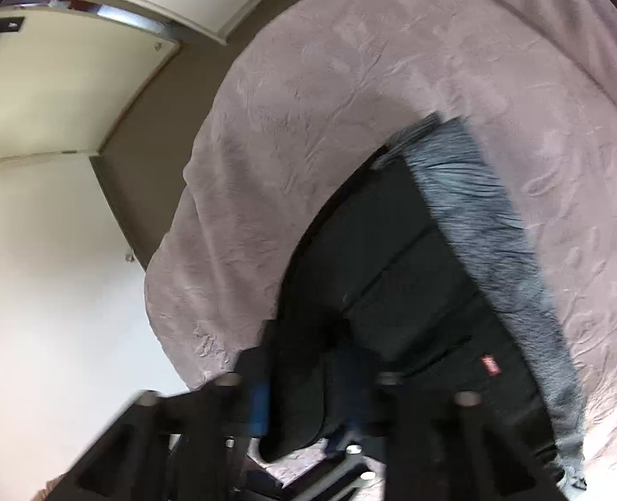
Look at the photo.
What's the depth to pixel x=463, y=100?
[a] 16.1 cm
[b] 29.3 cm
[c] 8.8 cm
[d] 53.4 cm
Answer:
[a] 16.1 cm
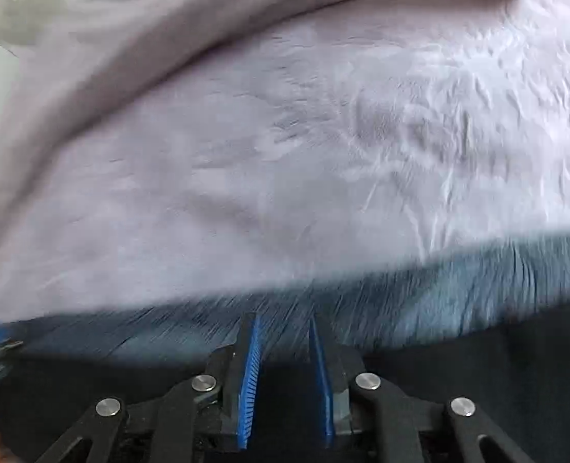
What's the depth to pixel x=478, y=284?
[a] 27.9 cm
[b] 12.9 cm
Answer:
[b] 12.9 cm
